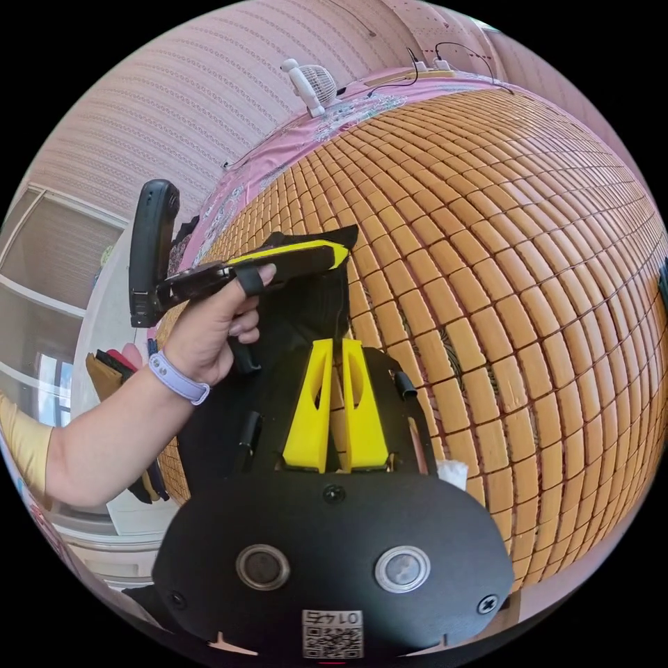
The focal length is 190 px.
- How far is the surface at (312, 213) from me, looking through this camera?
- 26.3 centimeters
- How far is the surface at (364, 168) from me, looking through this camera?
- 23.2 centimeters
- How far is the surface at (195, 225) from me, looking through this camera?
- 89.9 centimeters
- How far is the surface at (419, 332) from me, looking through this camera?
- 14.9 centimeters
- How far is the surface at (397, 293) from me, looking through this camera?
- 16.6 centimeters
